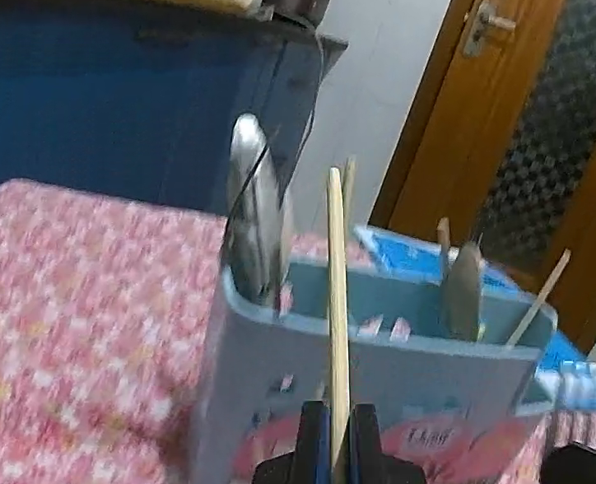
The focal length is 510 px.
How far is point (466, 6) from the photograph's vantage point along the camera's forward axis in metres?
1.248

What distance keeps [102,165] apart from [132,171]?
88 millimetres

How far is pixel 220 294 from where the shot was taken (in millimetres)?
200

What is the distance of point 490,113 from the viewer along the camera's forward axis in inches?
51.21

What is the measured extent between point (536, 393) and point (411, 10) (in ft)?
4.545

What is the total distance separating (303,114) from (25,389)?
1309 mm

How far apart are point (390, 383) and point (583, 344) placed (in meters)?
1.566

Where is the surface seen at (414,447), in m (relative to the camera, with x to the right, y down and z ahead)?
(0.052, 0.093, 0.212)

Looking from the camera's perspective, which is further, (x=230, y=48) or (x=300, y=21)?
(x=300, y=21)

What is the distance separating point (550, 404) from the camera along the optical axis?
24.1cm

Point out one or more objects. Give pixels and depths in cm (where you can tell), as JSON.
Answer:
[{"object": "wooden door", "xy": [579, 71], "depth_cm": 121.2}, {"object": "pink floral tablecloth", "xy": [19, 400], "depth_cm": 23.0}, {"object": "light blue utensil holder", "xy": [373, 383], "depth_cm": 19.3}, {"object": "wooden chopstick", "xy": [340, 268]}]

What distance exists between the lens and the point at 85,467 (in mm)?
213

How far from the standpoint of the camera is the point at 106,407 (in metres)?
0.249

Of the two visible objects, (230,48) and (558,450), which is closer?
(558,450)

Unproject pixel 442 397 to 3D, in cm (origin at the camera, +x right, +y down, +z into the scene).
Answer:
(6.1, 6.6, 20.3)

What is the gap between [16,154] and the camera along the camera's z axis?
551 millimetres

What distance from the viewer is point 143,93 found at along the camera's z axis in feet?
2.450

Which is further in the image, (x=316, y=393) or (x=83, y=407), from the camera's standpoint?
(x=83, y=407)
